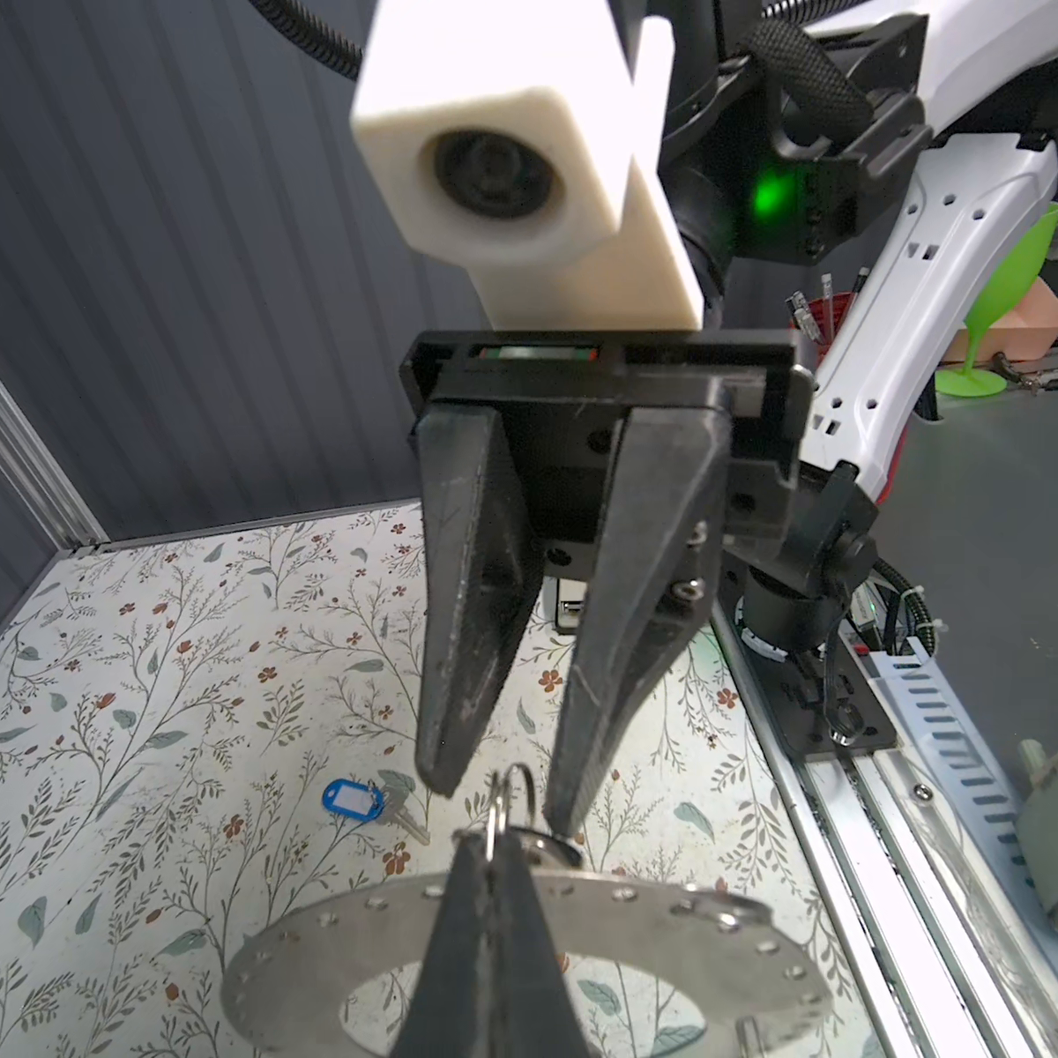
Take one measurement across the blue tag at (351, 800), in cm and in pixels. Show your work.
Physical size ~ 4.9 cm
Edge pixels: (322, 793), (385, 809)
Apparent size = sqrt((385 - 322)**2 + (809 - 793)**2) = 65 px
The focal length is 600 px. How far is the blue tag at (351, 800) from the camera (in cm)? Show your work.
Depth = focal length * physical size / apparent size = 600 * 4.9 / 65 = 45.2 cm
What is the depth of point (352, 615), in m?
0.56
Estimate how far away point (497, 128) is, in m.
0.08
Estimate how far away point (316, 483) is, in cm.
74.9
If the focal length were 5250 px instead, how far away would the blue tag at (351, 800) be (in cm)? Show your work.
Depth = focal length * physical size / apparent size = 5250 * 4.9 / 65 = 395.8 cm
